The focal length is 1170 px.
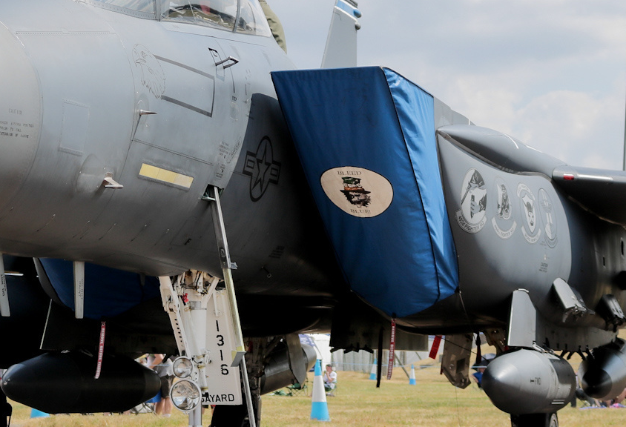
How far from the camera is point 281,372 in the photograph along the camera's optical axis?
11539mm

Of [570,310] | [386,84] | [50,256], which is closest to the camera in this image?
[50,256]

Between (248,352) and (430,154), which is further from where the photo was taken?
(248,352)

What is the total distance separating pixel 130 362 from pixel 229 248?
2.50 meters

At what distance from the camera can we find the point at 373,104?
312 inches

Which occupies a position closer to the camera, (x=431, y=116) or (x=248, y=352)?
(x=431, y=116)

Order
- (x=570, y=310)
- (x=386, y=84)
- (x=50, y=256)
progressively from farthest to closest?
(x=570, y=310) > (x=386, y=84) > (x=50, y=256)

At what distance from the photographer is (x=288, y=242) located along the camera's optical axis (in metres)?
8.40

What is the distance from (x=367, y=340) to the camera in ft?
35.2

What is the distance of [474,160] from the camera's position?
9082 mm

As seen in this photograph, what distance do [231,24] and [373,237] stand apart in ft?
5.87

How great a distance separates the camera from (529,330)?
31.0ft

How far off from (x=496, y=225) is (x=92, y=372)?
3440 mm

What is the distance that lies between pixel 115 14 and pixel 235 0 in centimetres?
142

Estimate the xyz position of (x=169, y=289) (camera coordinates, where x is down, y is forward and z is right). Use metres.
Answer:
(0.49, 7.57, -0.93)

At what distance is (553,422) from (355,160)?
12.4 feet

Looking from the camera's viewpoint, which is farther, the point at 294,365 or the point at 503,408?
the point at 294,365

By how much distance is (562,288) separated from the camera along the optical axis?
401 inches

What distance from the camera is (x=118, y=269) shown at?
757 centimetres

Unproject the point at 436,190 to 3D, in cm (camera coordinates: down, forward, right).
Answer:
(-16, 831, 86)

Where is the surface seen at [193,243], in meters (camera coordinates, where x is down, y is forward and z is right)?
(0.19, 7.38, -0.76)

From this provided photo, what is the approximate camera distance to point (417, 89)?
8.19 metres

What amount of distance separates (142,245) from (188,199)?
0.40 meters
